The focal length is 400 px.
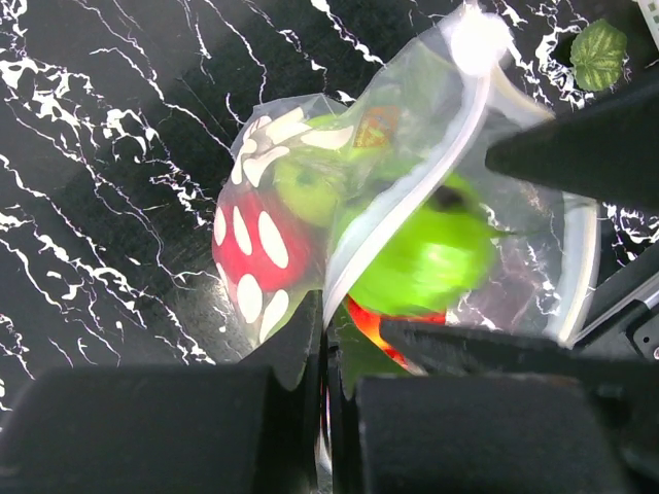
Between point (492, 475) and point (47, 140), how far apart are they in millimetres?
394

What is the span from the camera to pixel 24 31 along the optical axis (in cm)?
30.9

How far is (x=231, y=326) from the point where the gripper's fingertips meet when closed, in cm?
23.1

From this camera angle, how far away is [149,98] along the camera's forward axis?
32.2 centimetres

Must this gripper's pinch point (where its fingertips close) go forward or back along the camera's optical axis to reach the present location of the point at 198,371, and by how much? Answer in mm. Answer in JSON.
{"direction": "back", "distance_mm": 115}

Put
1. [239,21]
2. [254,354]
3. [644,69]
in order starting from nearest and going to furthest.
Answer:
[254,354]
[239,21]
[644,69]

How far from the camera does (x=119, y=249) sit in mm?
340

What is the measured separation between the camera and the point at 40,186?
32.7 cm

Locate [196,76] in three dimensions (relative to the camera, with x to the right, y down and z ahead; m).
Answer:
(-0.109, -0.141, 0.322)

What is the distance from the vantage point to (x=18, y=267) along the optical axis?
33.6 cm

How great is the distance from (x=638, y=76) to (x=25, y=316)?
1.878 ft

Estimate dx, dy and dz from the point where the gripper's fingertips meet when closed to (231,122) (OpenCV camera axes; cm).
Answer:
(-8.0, -12.5, 18.1)

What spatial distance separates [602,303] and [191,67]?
0.428 m

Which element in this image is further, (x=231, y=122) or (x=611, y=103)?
(x=231, y=122)

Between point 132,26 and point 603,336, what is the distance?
499 mm

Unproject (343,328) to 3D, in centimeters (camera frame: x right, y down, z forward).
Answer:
(0.3, 2.1, 10.6)

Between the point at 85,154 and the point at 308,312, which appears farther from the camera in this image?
the point at 85,154

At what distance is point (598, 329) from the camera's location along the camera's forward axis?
0.386m

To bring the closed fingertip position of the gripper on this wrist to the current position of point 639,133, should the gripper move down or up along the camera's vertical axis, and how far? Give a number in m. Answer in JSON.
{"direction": "up", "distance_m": 0.057}

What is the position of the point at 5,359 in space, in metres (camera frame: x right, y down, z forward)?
(-0.285, 0.096, 0.349)

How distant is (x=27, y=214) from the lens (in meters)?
0.330

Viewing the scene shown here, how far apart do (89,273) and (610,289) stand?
476mm

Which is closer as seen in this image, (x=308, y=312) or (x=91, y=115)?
(x=308, y=312)

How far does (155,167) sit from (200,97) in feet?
0.224

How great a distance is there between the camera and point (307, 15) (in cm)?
32.0

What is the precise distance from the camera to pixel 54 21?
0.309 metres

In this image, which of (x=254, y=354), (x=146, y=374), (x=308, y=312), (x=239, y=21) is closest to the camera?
(x=146, y=374)
